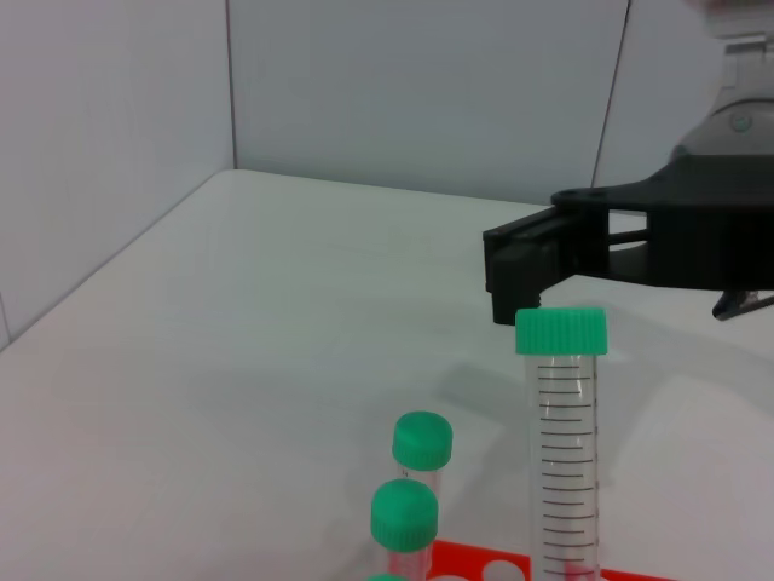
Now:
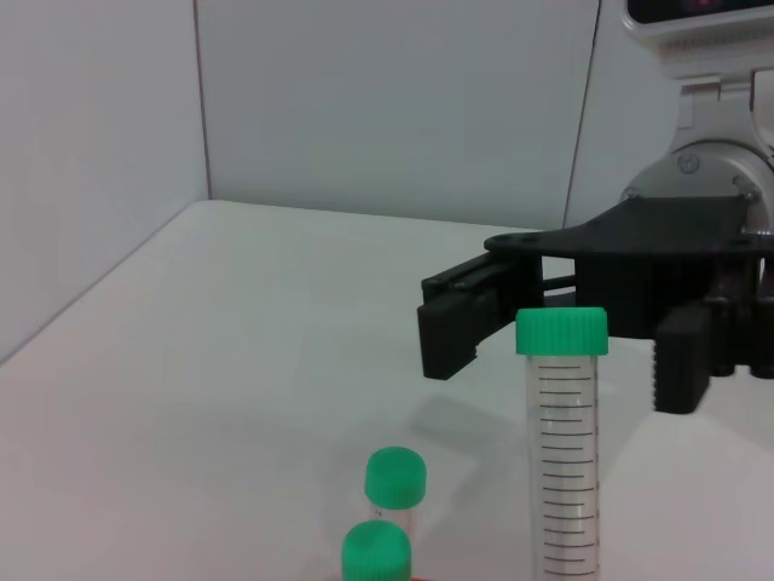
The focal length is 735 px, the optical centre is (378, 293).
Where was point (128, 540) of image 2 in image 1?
[162, 498]
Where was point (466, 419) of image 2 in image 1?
[491, 386]
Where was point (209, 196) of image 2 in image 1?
[235, 166]
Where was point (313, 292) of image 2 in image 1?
[340, 260]
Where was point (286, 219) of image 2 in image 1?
[312, 188]
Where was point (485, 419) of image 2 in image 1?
[510, 387]
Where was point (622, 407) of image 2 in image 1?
[648, 376]
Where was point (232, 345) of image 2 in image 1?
[260, 312]
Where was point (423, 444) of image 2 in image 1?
[449, 411]
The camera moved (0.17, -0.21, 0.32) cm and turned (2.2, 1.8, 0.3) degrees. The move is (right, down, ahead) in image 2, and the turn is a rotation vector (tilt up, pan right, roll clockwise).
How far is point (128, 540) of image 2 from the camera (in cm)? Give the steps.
Match in image 1: (162, 498)
Lens distortion: small
Corrected for the turn = (162, 498) rotated by (-2.2, -1.8, -0.3) degrees = (135, 532)
Parallax in y = 532 - 540 = -8 px, too small to triangulate
Depth ≈ 37.2 cm
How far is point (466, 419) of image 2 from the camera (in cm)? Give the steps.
Match in image 1: (491, 386)
Lens distortion: small
Corrected for the turn = (491, 386) rotated by (-2.2, -1.8, -0.3) degrees = (469, 414)
Parallax in y = 414 - 419 = -5 px, too small to triangulate
Depth ≈ 47.4 cm
